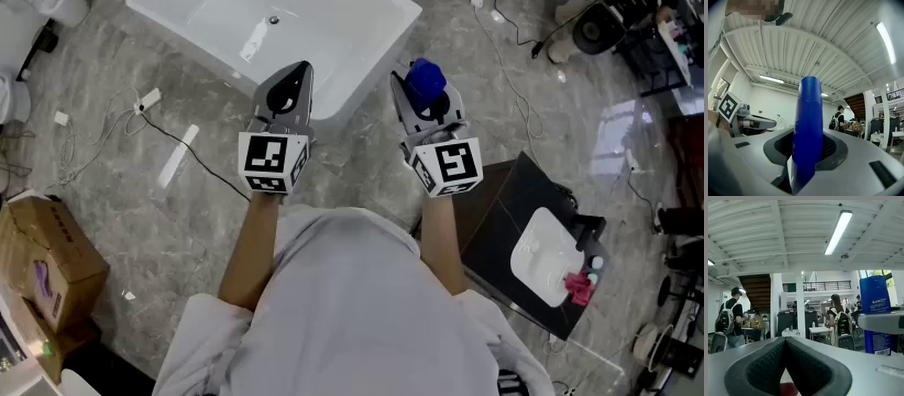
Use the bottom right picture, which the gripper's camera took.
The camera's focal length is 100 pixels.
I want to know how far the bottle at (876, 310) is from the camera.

0.6ft

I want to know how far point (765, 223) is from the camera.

5.1ft

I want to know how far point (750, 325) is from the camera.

9.5ft

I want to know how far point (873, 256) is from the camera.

10.6ft

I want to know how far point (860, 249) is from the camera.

8.3ft

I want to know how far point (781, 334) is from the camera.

10.3ft

